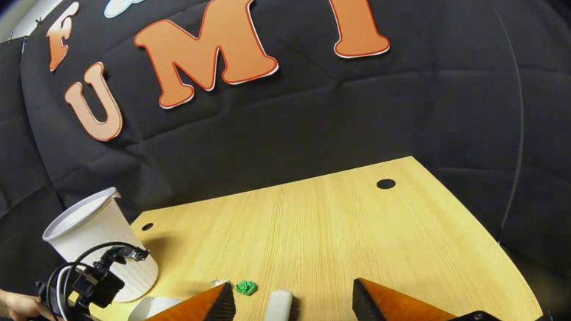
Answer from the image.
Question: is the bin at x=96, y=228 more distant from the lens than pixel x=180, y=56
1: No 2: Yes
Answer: 1

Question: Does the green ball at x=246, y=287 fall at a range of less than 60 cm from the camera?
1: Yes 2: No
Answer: 1

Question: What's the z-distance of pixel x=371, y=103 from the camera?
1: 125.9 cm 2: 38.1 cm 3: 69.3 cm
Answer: 3

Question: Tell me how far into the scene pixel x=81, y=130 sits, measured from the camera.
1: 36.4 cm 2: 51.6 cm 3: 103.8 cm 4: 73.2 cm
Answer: 4

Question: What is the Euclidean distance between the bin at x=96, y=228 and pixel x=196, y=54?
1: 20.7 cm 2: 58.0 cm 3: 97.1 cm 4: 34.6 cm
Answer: 2

